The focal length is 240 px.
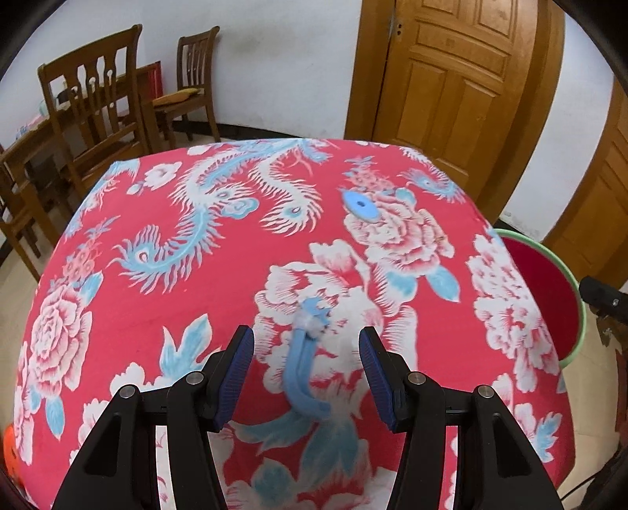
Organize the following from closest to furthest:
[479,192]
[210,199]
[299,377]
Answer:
1. [299,377]
2. [210,199]
3. [479,192]

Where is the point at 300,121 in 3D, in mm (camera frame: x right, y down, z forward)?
(-50, -892, 1278)

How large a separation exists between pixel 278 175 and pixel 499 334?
11.32 inches

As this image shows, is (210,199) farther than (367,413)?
Yes

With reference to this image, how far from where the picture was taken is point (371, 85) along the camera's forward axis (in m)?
0.987

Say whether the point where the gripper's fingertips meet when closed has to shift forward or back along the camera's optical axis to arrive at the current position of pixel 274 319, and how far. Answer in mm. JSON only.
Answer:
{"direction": "forward", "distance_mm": 31}

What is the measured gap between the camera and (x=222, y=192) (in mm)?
246

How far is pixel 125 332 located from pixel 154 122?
4.090ft

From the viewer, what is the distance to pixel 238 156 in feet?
0.990

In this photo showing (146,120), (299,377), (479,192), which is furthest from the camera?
(479,192)

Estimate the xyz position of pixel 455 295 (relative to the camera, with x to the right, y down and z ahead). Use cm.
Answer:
(12.6, 2.3, 18.2)

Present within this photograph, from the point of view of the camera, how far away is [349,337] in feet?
0.512

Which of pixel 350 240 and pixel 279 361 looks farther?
pixel 350 240

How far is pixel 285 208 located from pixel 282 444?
0.201m

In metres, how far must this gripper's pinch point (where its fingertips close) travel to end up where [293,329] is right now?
0.029

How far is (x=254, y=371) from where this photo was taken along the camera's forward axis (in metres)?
0.137

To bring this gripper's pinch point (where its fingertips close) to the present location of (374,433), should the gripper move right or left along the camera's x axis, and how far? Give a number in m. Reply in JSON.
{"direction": "right", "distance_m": 0.039}

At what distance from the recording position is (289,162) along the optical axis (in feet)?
0.970

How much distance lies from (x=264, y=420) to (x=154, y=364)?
83 millimetres

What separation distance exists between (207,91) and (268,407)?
5.746 feet

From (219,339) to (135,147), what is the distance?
3.429ft

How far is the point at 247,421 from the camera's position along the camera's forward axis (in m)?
0.118

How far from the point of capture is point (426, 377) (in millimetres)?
75

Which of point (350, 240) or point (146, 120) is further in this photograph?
point (146, 120)

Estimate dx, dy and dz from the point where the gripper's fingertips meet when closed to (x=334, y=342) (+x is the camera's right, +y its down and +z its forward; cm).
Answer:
(1.7, 1.4, 2.3)

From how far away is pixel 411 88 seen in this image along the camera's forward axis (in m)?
1.012

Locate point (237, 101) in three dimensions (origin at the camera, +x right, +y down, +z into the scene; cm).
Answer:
(-48.9, -114.6, 131.8)
